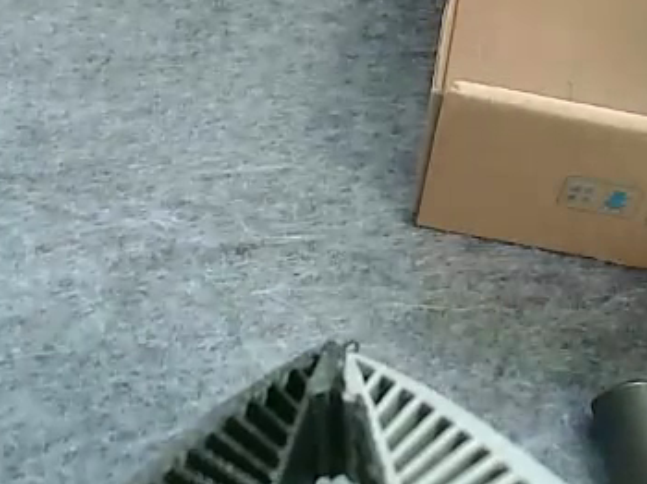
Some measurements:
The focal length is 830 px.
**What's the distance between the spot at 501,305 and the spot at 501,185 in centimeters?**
Approx. 3.2cm.

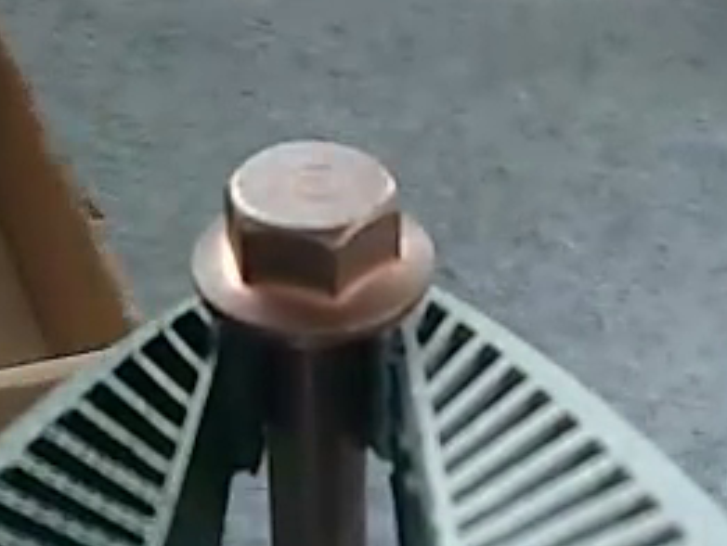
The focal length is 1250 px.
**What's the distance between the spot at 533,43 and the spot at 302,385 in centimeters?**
Approx. 47.0cm.

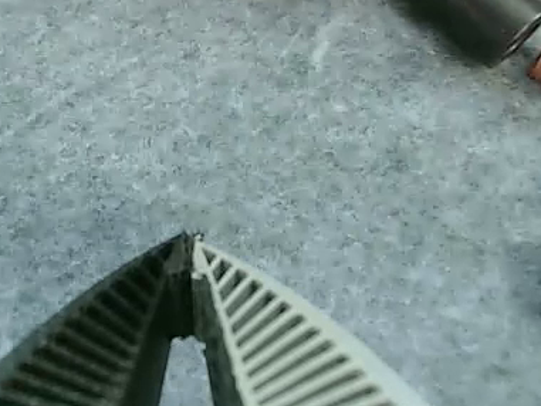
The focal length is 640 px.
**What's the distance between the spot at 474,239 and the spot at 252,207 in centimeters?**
Approx. 5.1cm.

